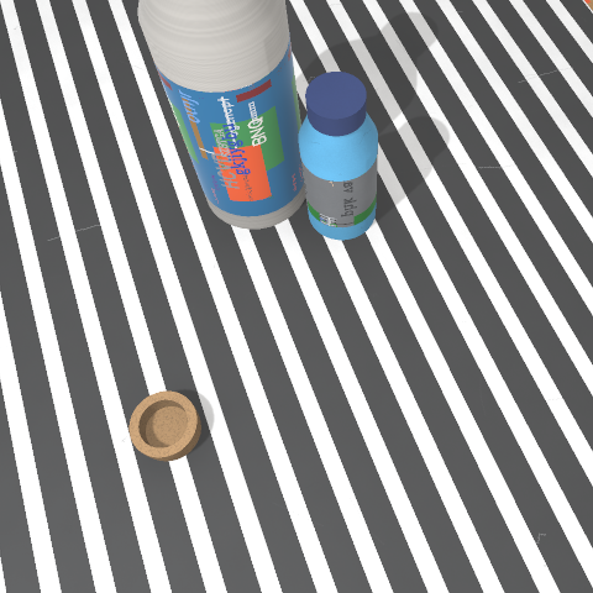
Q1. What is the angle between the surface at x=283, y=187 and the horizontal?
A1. 90°.

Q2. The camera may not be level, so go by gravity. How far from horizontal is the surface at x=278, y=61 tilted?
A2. 90°.

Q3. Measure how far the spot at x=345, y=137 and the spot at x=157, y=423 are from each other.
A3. 18.2 cm.

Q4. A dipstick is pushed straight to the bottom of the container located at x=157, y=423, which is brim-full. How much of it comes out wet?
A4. 1.1 cm.

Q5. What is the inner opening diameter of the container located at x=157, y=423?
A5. 2.6 cm.

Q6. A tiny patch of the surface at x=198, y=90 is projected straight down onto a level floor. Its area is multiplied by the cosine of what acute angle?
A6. 89°.

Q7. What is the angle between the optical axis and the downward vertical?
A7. 26°.

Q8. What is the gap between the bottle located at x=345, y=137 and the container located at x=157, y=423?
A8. 12.8 cm.

